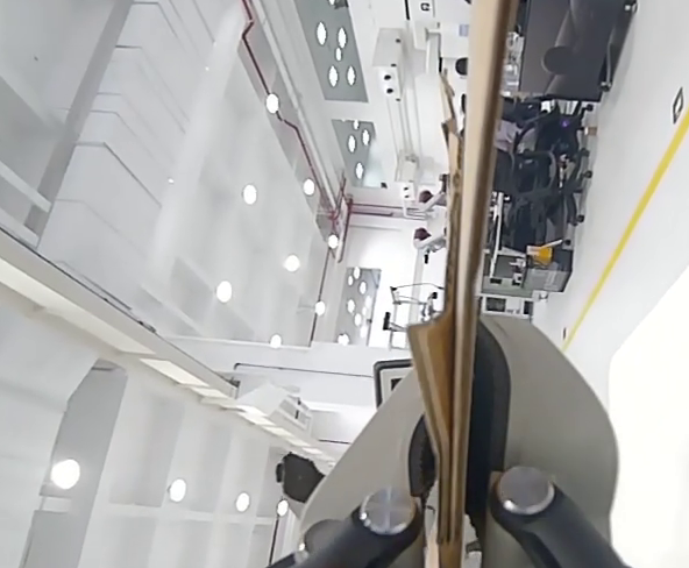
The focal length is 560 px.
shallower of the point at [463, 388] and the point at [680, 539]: point at [463, 388]
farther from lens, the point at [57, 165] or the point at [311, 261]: point at [311, 261]
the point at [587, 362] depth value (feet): 11.1
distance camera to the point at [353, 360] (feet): 20.8
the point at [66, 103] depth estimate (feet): 18.3
